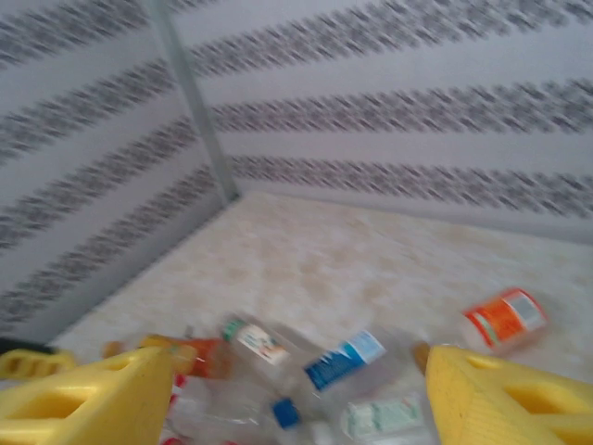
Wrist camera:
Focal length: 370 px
From the camera's view, is it untrue that the white-labelled bottle at pixel [259, 341] is not to the right of the orange-labelled bottle at pixel [506, 320]? -> No.
In the camera's view, which way, left or right, should the orange-labelled bottle at pixel [506, 320] be pushed to move it away from the gripper? -> Right.
If the gripper moved sideways into the white-labelled bottle at pixel [259, 341], which side of the gripper, right or left, would trail behind the contact, as the camera sees it? -> Right.
